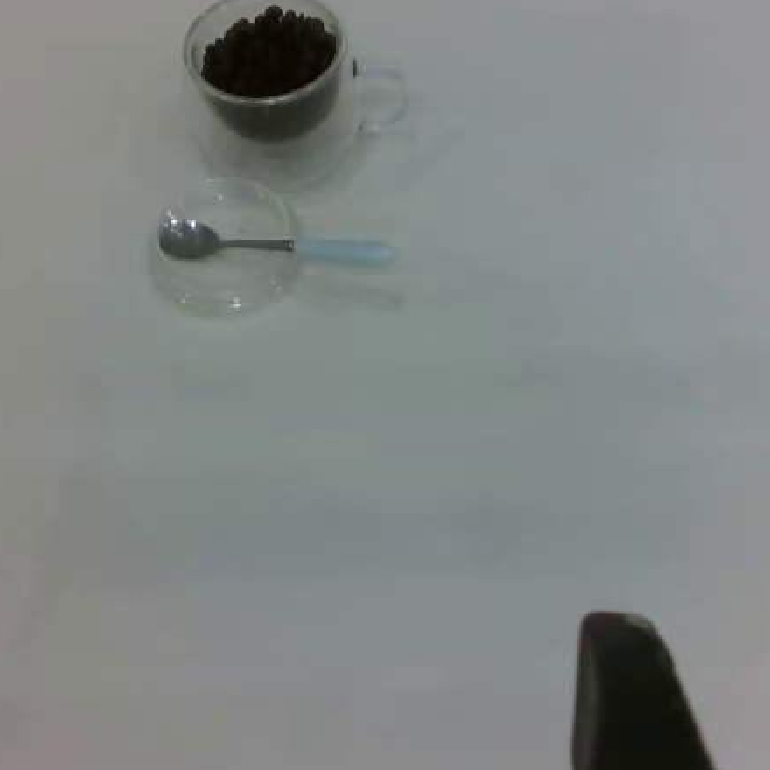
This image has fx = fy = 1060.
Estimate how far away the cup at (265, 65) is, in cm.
56.2
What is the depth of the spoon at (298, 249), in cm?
57.7
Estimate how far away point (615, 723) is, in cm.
9.7
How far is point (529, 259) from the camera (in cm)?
56.5
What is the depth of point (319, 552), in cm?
48.7
